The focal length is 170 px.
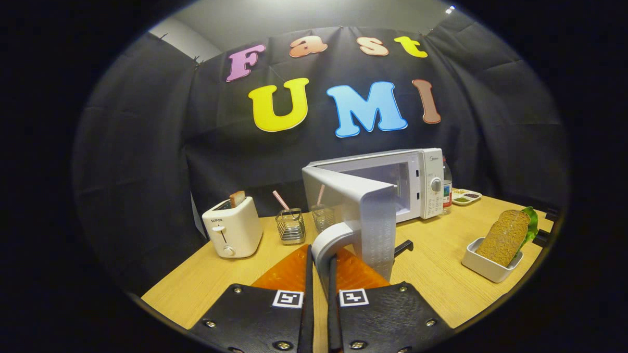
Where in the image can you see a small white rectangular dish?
(489, 266)

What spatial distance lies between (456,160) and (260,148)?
3.499 feet

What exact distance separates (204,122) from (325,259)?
1.022m

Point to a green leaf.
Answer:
(532, 224)

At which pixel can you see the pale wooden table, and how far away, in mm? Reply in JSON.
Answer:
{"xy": [430, 279], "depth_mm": 218}

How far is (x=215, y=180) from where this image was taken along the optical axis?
0.820 metres

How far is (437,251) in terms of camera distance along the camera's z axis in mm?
293

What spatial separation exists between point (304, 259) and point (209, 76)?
4.172ft

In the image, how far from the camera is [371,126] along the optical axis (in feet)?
2.394

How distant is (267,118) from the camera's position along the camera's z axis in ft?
2.529

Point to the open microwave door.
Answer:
(359,206)

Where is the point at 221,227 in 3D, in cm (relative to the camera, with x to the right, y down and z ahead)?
(-25.5, 15.7, 39.7)

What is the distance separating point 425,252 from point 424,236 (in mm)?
75

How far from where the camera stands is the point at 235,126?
0.782 m

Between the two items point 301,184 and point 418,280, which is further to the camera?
point 301,184

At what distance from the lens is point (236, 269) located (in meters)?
0.371

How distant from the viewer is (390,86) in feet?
2.272

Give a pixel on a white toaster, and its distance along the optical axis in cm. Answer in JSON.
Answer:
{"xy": [231, 228], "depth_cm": 41.0}

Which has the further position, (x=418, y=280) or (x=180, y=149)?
(x=180, y=149)

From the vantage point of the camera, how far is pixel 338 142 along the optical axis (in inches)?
30.02

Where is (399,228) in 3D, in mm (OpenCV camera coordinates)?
(262, 185, 456)

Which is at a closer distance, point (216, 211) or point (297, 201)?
point (216, 211)
